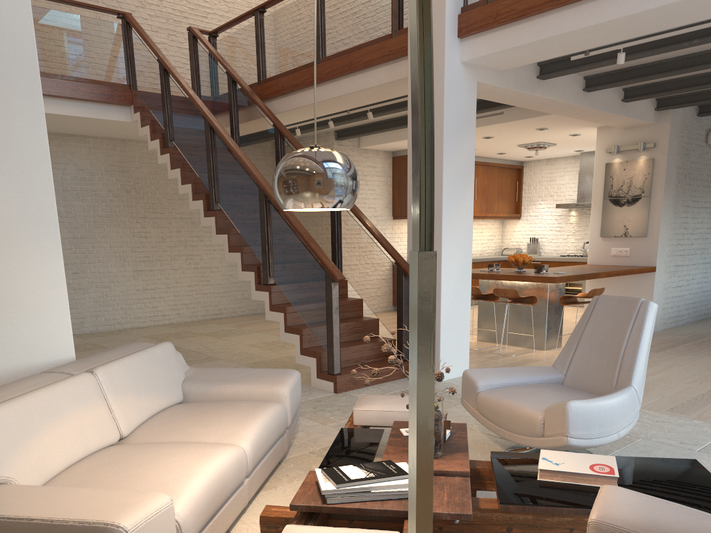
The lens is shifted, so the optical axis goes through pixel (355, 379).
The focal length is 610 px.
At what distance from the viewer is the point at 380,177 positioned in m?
10.6

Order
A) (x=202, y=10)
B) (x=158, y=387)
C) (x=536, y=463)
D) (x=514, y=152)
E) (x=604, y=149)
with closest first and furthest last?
(x=536, y=463) → (x=158, y=387) → (x=604, y=149) → (x=202, y=10) → (x=514, y=152)

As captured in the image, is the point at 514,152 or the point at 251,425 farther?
the point at 514,152

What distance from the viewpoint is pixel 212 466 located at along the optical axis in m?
2.65

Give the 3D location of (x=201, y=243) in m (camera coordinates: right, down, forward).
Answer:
(-2.60, -2.30, 10.24)

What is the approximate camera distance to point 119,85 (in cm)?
760

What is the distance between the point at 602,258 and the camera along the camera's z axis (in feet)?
28.7

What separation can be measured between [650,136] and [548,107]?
2.17 meters

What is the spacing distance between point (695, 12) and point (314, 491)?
4.29 m

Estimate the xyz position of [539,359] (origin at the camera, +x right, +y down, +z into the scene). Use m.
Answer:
(2.07, -0.22, 6.80)

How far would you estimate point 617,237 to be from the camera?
852 cm

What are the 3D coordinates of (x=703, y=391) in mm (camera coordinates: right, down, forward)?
(3088, 105, 5379)

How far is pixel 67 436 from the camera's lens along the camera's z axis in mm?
2735

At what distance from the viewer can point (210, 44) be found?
7898 mm

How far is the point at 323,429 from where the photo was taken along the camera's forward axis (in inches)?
177

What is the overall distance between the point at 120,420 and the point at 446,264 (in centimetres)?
349

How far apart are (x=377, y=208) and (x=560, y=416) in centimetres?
813

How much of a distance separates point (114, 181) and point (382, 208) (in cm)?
441

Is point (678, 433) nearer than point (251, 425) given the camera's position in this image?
No

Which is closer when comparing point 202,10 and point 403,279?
point 403,279

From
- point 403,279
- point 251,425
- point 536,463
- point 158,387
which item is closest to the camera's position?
point 536,463

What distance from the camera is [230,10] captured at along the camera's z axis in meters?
9.90

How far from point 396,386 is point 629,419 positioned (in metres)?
2.55
